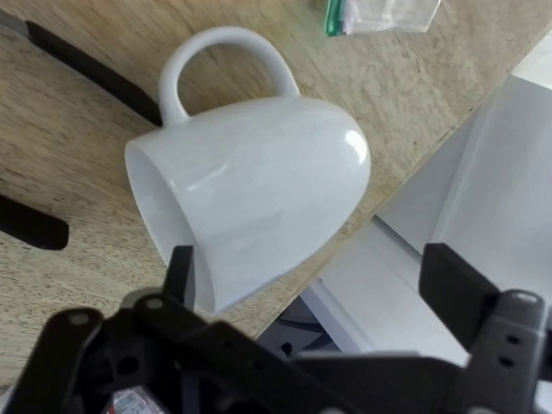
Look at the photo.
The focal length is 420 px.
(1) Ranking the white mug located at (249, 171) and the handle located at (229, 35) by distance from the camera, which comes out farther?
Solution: I think the handle.
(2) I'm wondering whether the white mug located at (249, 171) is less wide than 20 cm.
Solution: Yes
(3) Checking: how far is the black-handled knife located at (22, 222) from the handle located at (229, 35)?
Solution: Estimated: 13.9 cm.
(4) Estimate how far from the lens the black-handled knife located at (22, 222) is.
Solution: About 21.4 cm from the camera.
